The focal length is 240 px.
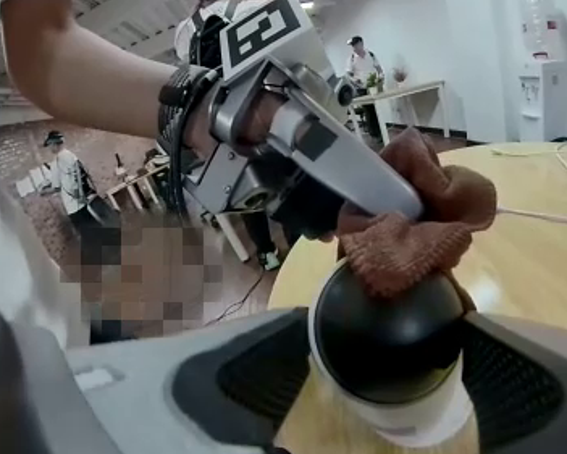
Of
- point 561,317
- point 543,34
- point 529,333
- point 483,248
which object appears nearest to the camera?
point 529,333

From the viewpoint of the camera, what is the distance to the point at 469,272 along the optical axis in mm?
185

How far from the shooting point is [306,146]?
0.421 feet

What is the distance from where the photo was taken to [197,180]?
0.602ft

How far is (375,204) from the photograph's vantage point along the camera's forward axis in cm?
11.4

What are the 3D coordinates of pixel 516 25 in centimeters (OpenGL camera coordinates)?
(158.0, 153.7, -87.1)

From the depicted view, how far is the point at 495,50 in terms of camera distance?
3.533 feet

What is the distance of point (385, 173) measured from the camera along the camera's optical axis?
0.109 meters

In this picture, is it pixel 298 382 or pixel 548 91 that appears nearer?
pixel 298 382

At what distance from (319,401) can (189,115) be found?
9.24 inches

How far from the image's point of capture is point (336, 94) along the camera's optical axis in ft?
0.534

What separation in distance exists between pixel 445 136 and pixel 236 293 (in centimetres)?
278.5

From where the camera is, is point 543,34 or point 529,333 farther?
point 543,34

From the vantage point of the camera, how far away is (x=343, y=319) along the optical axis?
0.336 feet

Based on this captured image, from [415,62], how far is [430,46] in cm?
36.2

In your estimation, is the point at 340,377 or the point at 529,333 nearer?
the point at 529,333

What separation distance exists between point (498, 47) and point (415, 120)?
187.7cm

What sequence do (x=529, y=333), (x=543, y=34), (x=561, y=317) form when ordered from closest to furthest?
(x=529, y=333) < (x=561, y=317) < (x=543, y=34)

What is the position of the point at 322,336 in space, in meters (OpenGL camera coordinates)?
(0.015, -0.049, -0.107)

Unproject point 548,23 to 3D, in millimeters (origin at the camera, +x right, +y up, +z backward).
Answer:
(1486, 1274, -572)

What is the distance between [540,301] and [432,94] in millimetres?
3118

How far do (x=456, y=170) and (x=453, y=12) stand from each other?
2.464 meters

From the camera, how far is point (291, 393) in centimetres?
11.0
